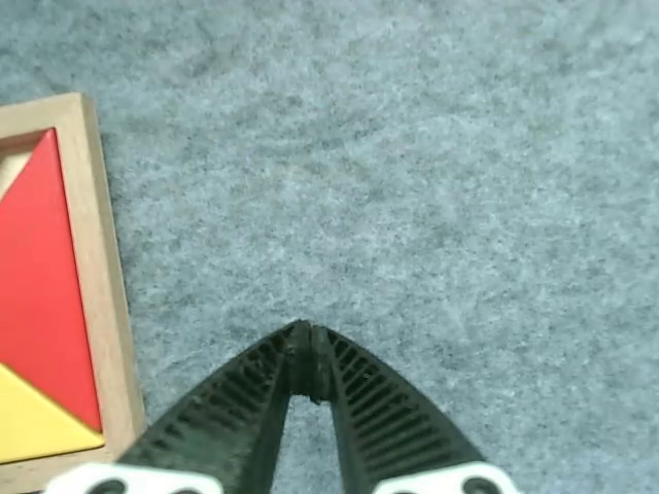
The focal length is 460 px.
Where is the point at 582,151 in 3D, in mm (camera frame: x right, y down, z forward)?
(77, -31, 149)

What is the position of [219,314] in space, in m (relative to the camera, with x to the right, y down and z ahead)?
(-0.039, 0.022, 0.150)

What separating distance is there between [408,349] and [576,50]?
0.112 m

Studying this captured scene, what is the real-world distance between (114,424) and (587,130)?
17.3 centimetres

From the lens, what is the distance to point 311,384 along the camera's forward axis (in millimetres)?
118

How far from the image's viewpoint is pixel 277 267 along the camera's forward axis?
150 millimetres

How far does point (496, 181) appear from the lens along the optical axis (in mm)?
149

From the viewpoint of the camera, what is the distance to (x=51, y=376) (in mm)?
141

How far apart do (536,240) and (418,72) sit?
0.067m

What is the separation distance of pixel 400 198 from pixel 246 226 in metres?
0.051

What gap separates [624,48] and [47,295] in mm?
200

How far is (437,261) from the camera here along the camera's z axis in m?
0.148

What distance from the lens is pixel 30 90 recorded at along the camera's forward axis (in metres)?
0.159

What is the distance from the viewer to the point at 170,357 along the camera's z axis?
15.0cm

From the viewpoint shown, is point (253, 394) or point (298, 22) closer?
point (253, 394)

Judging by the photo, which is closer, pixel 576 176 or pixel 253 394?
pixel 253 394

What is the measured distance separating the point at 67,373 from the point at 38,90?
0.314ft

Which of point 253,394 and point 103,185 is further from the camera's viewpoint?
point 103,185

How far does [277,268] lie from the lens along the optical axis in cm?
15.0

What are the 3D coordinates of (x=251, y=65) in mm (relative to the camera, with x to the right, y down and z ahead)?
(-30, -61, 156)

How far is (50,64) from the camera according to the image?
0.522 ft
